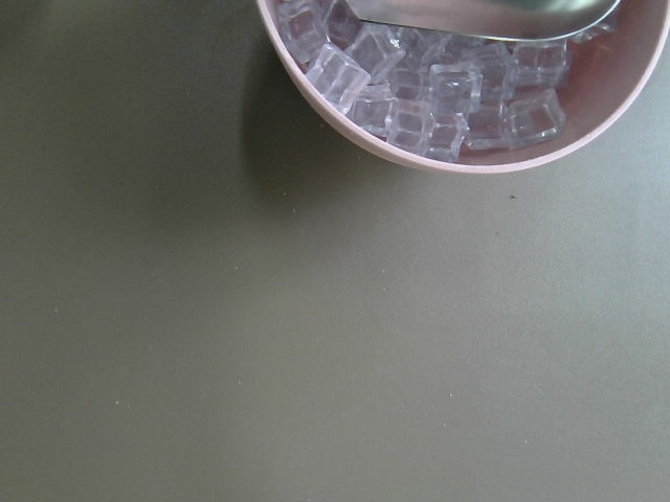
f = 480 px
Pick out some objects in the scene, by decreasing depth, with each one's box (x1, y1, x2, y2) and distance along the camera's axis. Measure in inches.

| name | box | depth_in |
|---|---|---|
| clear plastic ice cube | [425, 114, 468, 162] | 10.2 |
| clear plastic ice cube | [387, 99, 434, 155] | 10.1 |
| clear plastic ice cube | [466, 102, 512, 151] | 10.1 |
| clear plastic ice cube | [429, 62, 482, 116] | 10.0 |
| clear plastic ice cube | [466, 42, 517, 102] | 10.0 |
| clear plastic ice cube | [388, 60, 429, 100] | 10.0 |
| clear plastic ice cube | [349, 83, 395, 138] | 9.9 |
| clear plastic ice cube | [513, 40, 572, 88] | 9.9 |
| clear plastic ice cube | [449, 33, 488, 53] | 9.8 |
| clear plastic ice cube | [421, 32, 461, 67] | 9.8 |
| clear plastic ice cube | [396, 27, 448, 68] | 9.7 |
| clear plastic ice cube | [508, 89, 566, 147] | 9.7 |
| pink bowl | [256, 0, 670, 174] | 9.7 |
| clear plastic ice cube | [347, 23, 405, 84] | 9.6 |
| clear plastic ice cube | [323, 0, 363, 50] | 9.5 |
| clear plastic ice cube | [277, 0, 328, 65] | 9.5 |
| clear plastic ice cube | [306, 43, 371, 114] | 9.3 |

